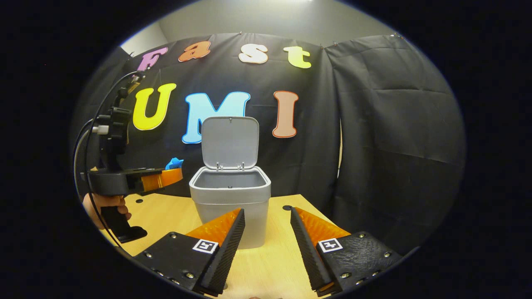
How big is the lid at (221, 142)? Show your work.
Physical span ≈ 19.3 cm
Endpoints: (201, 142), (258, 142)
Span in the image = 258 - 201 = 57 px
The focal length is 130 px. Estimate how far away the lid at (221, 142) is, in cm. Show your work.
Distance = focal length * physical span / span in the image = 130 * 19.3 / 57 = 44.0 cm
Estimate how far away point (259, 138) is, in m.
0.69
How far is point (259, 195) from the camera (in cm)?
27.3
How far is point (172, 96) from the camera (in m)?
0.52
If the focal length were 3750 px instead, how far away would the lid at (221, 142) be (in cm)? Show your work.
Distance = focal length * physical span / span in the image = 3750 * 19.3 / 57 = 1269.7 cm
